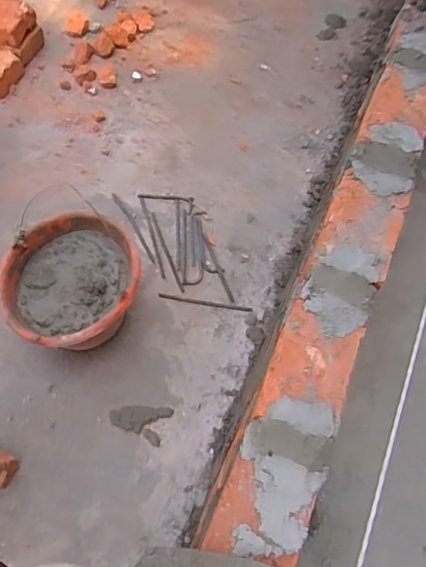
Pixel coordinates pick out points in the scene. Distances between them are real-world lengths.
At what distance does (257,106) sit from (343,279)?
67.8 centimetres

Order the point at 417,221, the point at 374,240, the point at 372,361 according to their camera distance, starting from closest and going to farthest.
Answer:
the point at 374,240
the point at 372,361
the point at 417,221

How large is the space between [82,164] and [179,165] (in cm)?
22.1

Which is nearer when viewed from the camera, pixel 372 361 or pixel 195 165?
pixel 372 361

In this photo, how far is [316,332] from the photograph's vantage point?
26.55 inches

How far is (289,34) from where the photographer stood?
54.87 inches

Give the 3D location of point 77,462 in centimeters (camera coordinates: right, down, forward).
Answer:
(-23.7, 31.5, 82.8)

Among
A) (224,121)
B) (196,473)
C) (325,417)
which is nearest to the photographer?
(325,417)

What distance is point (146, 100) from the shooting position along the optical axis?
4.084 feet

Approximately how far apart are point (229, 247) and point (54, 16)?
797mm

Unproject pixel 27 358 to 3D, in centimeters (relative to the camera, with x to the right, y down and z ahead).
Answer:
(-35.6, 14.6, 91.8)

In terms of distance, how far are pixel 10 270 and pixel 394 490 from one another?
74.6 cm

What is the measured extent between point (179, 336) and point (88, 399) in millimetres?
209

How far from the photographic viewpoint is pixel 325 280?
714mm

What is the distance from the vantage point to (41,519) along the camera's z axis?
77.0 cm

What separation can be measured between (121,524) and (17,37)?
3.643 ft

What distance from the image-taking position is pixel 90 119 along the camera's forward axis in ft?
3.92

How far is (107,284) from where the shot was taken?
0.86 m

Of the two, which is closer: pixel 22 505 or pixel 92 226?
pixel 22 505

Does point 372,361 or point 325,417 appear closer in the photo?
point 325,417

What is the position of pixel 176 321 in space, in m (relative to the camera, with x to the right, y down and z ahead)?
(-0.075, 0.079, 0.973)

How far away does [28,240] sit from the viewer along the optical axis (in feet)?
2.80

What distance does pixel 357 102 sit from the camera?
50.23 inches
